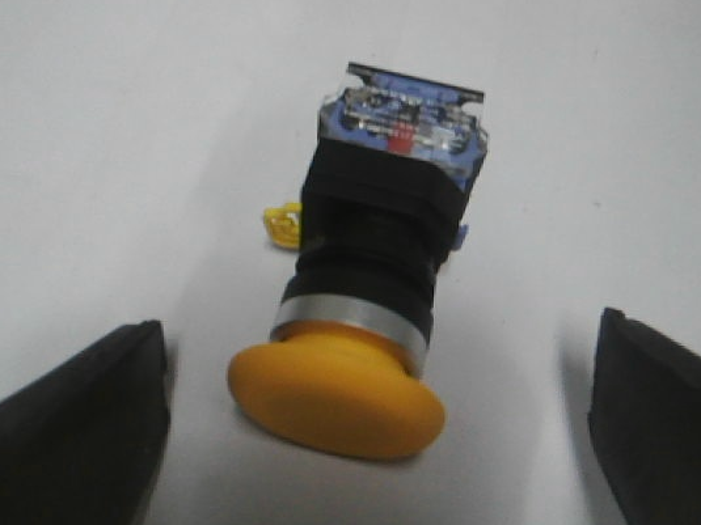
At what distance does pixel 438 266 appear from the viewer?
110mm

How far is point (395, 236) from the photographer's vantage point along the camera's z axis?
0.10 m

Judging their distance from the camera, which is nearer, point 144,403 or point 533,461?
point 144,403

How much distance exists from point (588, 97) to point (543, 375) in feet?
0.28

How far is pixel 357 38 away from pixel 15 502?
0.460 feet

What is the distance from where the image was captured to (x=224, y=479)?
0.12 meters

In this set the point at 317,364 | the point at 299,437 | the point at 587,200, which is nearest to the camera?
the point at 317,364

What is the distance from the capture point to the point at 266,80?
0.17 m

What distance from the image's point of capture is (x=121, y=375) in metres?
0.10

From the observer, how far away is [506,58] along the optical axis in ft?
0.59

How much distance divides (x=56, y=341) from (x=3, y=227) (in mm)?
29

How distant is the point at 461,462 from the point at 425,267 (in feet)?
0.16

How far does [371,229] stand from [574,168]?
8.8cm

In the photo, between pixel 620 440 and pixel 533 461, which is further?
pixel 533 461

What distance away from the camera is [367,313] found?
0.10 meters

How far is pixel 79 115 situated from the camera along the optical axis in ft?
0.51

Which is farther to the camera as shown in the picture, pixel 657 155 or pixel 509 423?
pixel 657 155

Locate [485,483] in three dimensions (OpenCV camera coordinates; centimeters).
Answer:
(2.6, 4.3, 12.8)

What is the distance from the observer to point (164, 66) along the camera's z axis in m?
0.16

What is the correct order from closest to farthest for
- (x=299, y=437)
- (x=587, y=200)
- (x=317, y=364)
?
(x=317, y=364)
(x=299, y=437)
(x=587, y=200)

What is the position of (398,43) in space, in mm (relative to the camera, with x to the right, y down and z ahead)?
(14, -61, 178)

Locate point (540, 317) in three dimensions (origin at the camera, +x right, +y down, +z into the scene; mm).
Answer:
(43, 12, 145)

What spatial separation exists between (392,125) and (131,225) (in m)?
0.07
